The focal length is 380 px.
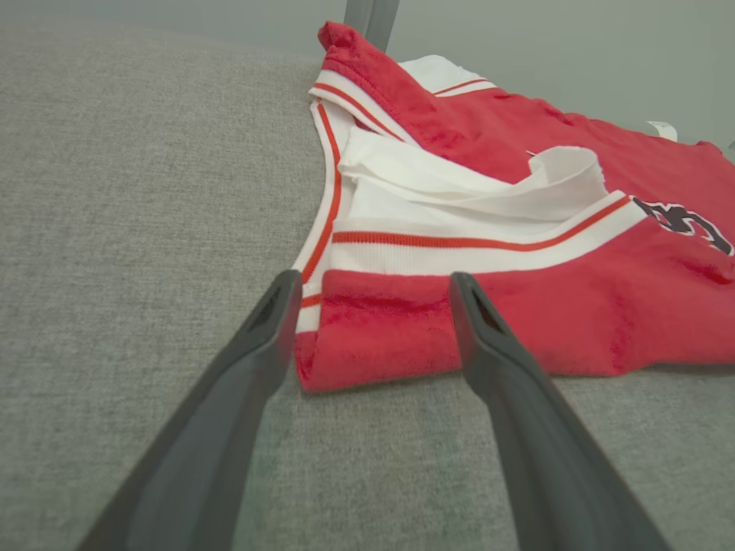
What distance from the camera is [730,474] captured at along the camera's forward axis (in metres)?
0.139

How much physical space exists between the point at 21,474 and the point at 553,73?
2.765 feet

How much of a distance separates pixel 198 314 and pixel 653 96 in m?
0.989

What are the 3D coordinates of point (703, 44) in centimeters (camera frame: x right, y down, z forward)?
(65.0, -44.7, 67.9)

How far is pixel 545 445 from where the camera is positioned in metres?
0.062

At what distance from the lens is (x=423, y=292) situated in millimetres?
130

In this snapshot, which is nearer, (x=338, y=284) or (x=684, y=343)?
(x=338, y=284)

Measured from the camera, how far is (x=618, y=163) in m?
0.277

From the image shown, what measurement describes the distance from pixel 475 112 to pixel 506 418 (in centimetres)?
21.9

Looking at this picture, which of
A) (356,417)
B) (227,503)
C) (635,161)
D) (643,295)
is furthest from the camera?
(635,161)

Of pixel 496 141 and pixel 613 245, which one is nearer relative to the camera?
pixel 613 245

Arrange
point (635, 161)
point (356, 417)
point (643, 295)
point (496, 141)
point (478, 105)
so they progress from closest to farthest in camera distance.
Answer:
point (356, 417) → point (643, 295) → point (496, 141) → point (478, 105) → point (635, 161)

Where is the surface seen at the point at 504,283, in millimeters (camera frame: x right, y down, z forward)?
(54, 3, 147)

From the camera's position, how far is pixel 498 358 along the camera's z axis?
0.078m

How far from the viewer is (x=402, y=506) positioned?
0.105m

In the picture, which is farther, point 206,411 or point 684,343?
point 684,343

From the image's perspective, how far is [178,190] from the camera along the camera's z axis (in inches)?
5.96

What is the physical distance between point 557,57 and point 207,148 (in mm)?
720

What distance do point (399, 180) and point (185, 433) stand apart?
0.139 meters

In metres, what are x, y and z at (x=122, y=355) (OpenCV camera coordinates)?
(-0.072, 0.024, 0.108)

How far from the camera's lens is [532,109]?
11.56 inches

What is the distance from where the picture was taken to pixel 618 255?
17.4 centimetres

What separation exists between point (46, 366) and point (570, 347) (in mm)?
175
